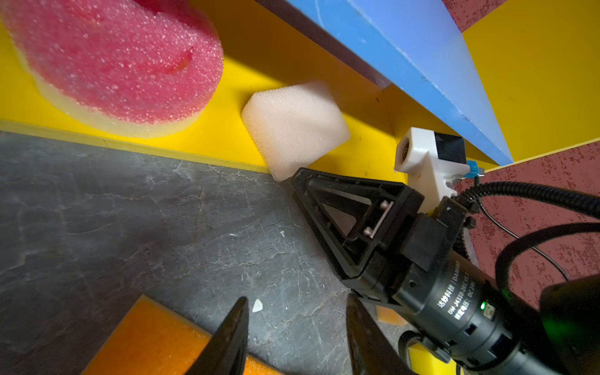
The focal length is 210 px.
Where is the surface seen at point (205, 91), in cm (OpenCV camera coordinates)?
(-6.0, -5.7, 13.6)

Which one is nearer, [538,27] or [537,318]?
[537,318]

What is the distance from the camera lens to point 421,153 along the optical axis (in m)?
0.17

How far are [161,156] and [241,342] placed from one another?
0.432ft

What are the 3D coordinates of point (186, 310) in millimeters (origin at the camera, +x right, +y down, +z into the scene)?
(-73, 76, 138)

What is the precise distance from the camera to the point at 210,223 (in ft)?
0.53

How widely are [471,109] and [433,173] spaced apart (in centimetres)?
6.5

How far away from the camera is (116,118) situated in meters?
0.12

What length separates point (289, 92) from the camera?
20.2 centimetres

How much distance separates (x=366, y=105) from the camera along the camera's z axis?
1.157ft

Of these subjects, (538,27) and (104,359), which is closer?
(104,359)

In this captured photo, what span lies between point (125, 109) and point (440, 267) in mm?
183

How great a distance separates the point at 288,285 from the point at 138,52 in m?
0.19

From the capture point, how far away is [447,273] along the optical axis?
0.395 ft

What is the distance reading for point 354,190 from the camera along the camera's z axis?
0.496 ft

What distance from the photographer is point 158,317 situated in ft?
0.37

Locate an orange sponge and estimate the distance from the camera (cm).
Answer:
(155, 341), 11.0 cm

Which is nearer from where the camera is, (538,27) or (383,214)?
(383,214)

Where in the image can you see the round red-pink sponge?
(119,62)
